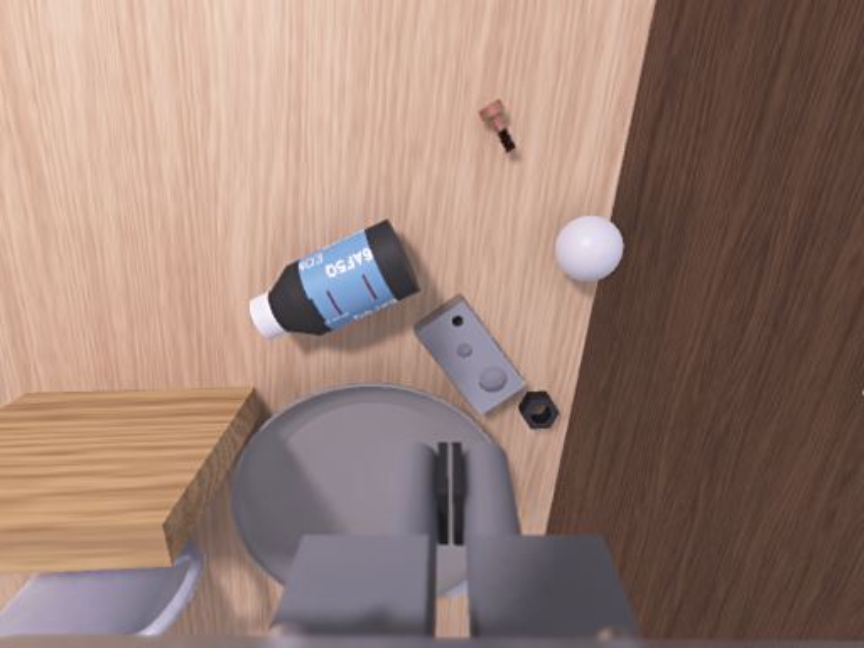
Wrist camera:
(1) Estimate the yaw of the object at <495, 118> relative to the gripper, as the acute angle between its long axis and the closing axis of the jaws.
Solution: 60 deg.
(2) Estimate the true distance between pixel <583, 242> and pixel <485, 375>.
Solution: 11.8 cm.
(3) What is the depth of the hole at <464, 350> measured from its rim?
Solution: 0.5 cm.
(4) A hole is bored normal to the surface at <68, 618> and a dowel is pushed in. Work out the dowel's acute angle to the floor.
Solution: 0 deg.
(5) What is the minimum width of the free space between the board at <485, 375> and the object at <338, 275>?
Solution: 2.5 cm.
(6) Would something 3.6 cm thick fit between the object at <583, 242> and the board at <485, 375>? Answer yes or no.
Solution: Yes.
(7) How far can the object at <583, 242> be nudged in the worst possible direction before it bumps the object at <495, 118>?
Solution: 5.9 cm.
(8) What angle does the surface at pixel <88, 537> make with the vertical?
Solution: 89 deg.
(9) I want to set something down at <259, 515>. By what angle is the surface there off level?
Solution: 28 deg.
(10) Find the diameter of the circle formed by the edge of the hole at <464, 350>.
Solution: 1.1 cm.
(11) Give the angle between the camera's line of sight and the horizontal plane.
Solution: 71 deg.
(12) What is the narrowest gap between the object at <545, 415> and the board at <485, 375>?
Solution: 1.5 cm.
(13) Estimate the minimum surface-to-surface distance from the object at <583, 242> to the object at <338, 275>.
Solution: 9.4 cm.
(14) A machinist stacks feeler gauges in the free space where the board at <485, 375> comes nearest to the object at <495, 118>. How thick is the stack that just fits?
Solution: 9.8 cm.
